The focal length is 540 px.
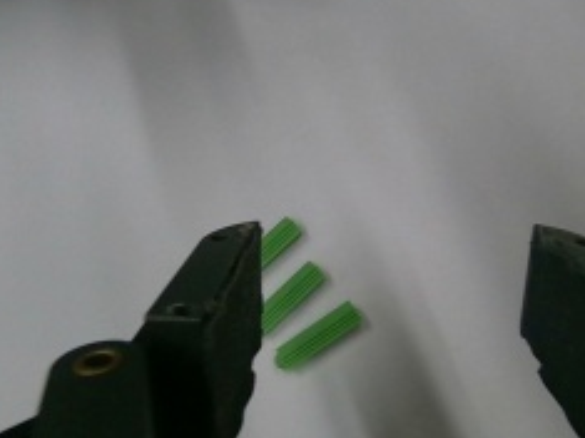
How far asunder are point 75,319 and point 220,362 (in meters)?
0.105

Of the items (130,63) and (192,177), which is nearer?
(192,177)

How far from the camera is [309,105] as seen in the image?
178 millimetres

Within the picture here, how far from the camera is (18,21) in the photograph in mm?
220

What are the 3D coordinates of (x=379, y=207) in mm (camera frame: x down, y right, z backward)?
(-3, 26, -158)

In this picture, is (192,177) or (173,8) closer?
(192,177)

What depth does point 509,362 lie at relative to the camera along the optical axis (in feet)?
0.440

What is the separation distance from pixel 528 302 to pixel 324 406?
65mm

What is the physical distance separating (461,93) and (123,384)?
141 millimetres

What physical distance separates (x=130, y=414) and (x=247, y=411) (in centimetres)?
9.0

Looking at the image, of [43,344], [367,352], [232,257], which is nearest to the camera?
[232,257]

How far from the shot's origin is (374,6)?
19.0cm

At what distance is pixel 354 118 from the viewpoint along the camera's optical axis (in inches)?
6.80

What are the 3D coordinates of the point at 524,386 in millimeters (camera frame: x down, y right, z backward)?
(42, 58, -131)

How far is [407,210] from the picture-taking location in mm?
156

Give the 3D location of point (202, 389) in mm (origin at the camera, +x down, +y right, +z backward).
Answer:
(22, -11, -71)

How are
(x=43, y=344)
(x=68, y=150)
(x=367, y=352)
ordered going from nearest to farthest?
1. (x=367, y=352)
2. (x=43, y=344)
3. (x=68, y=150)

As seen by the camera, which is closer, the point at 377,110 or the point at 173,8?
the point at 377,110

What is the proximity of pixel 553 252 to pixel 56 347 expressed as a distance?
13.8 centimetres

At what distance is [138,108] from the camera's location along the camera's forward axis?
0.627 ft

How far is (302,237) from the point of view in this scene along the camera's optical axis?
0.523 feet

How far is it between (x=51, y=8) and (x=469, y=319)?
0.637 feet

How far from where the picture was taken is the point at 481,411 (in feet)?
0.429
